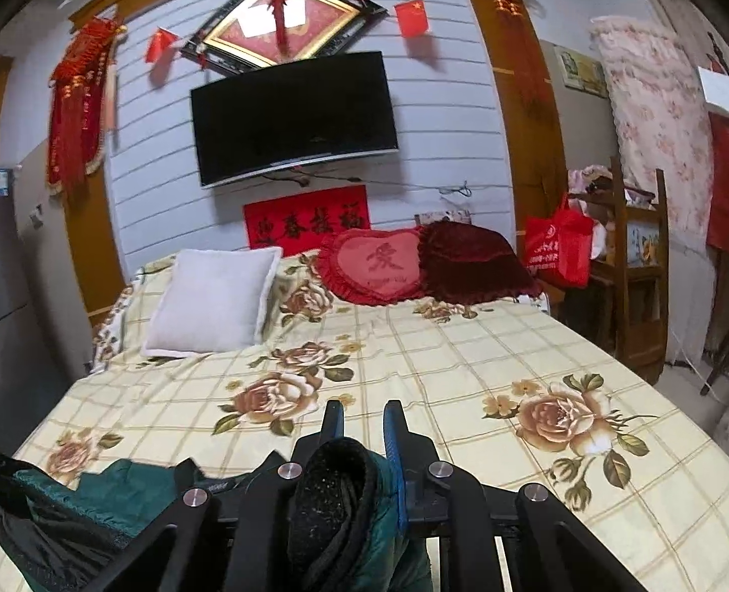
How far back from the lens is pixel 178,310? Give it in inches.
Pixel 178,310 sits about 32.0 inches away.
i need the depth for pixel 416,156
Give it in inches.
Estimated at 44.9 inches.
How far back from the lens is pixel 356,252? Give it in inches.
44.6 inches.
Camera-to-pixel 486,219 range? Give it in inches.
Pixel 486,219 sits about 48.3 inches away.
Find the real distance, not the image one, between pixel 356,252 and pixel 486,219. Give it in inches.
About 22.8 inches apart.
